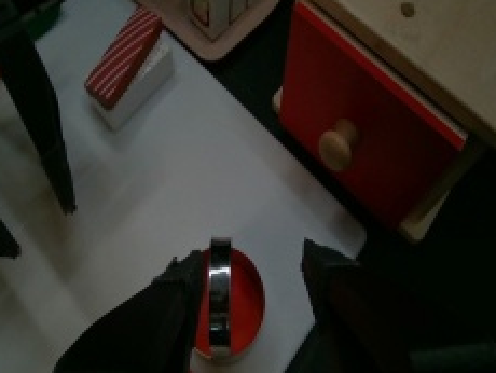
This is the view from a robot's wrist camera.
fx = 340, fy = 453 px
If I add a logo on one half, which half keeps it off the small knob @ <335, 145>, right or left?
Left.
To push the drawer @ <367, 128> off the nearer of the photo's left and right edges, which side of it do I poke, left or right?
Left.
